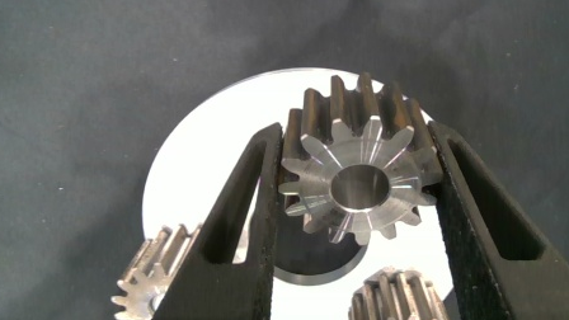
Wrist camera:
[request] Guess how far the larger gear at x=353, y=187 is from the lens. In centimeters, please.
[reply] 10.5 cm.
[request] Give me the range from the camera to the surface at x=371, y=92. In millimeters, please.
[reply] 104 mm.
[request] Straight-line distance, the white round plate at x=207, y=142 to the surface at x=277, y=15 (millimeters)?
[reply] 54 mm.
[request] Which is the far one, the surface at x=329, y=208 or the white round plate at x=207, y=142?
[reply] The white round plate at x=207, y=142.
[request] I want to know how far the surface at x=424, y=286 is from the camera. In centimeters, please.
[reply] 16.9 cm.
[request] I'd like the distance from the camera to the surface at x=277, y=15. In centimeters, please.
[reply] 14.5 cm.
